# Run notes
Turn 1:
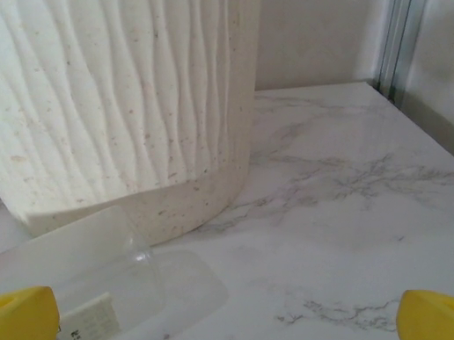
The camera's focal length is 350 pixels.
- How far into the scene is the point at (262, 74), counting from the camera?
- 19.2in.
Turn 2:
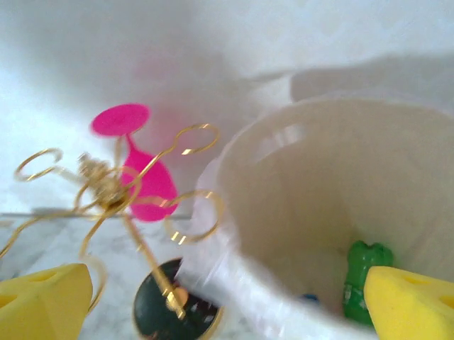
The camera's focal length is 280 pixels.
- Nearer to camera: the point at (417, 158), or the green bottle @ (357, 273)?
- The point at (417, 158).
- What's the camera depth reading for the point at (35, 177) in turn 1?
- 8.1in.
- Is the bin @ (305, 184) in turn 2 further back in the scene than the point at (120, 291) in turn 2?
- Nope.
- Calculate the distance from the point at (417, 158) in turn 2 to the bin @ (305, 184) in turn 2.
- 5.5in.
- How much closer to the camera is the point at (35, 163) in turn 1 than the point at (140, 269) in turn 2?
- 13.5in.
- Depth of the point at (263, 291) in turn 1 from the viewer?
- 8.5in.
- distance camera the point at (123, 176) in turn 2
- 16.1in.
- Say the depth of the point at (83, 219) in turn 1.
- 7.5in.
